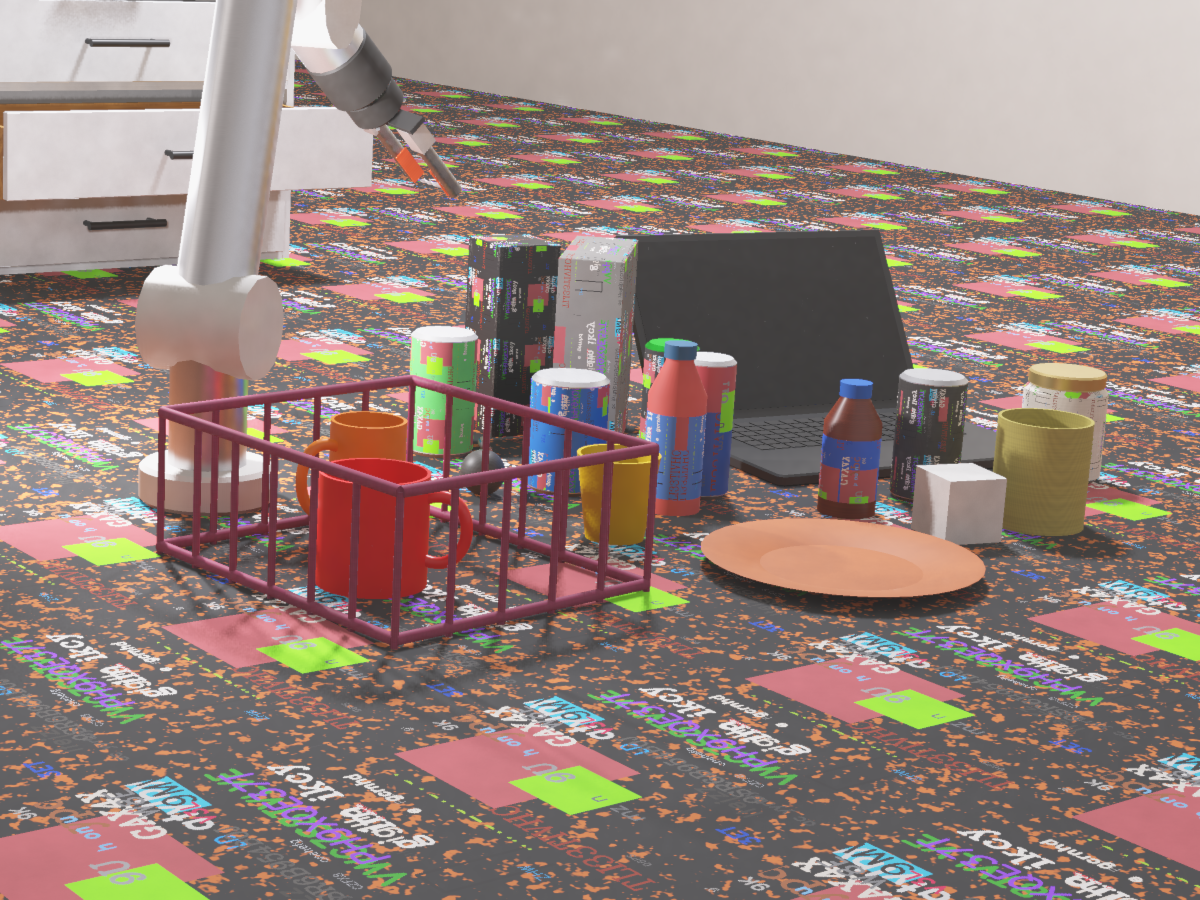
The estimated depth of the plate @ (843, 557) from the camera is 2.11 m.
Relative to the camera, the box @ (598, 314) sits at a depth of 2.40 m.
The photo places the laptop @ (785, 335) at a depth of 2.67 m.
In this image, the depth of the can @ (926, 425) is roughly 2.31 m.
